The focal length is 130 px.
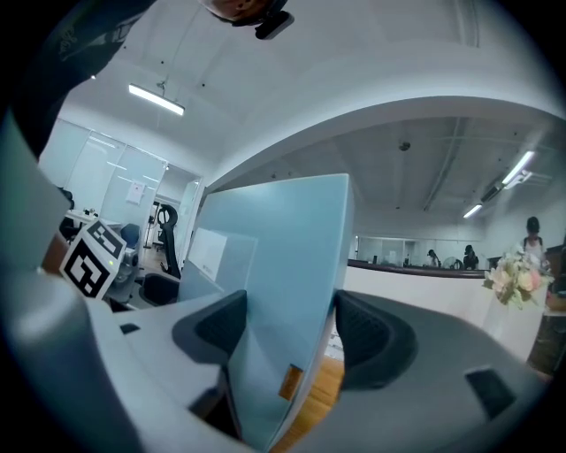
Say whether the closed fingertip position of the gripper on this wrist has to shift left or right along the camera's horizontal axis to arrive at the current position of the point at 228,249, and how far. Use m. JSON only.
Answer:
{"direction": "left", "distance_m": 0.050}

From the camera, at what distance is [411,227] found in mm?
4145

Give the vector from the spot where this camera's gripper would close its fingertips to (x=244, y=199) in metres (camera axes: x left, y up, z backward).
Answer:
(0.037, 0.077, -0.020)

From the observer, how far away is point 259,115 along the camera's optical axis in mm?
2097

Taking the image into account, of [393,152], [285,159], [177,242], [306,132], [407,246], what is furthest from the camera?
[407,246]

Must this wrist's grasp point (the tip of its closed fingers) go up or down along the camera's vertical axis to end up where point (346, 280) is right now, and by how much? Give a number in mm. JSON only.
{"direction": "down", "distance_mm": 219}

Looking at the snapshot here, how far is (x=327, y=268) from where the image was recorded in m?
0.077

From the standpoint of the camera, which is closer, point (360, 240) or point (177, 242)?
point (177, 242)

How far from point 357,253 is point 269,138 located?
569.0cm

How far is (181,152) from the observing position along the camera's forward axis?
7.980 ft

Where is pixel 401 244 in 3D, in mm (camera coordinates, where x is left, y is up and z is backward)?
(-4671, -850, -4491)

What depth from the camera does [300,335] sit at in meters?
0.069

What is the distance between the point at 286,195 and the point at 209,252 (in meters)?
0.103

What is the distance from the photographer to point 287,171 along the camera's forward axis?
3931 millimetres

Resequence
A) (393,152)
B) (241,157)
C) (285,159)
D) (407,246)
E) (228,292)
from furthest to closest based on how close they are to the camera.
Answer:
(407,246) → (285,159) → (393,152) → (241,157) → (228,292)

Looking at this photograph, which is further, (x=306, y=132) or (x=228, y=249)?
(x=306, y=132)

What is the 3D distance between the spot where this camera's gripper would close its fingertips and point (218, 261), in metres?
0.066

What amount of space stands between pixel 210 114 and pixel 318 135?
280.0 centimetres

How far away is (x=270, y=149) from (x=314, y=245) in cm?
171.6

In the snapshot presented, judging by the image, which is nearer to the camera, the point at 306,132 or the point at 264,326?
the point at 264,326

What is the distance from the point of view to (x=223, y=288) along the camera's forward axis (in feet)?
0.357

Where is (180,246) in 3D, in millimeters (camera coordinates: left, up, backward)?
(2569, -529, -2620)

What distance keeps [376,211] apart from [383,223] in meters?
0.577

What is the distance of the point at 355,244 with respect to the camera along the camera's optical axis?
18.475 feet

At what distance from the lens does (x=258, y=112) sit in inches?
85.02

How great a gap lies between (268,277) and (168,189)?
216.86 inches

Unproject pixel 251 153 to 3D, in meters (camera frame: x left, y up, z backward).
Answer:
(0.541, 1.022, -1.749)
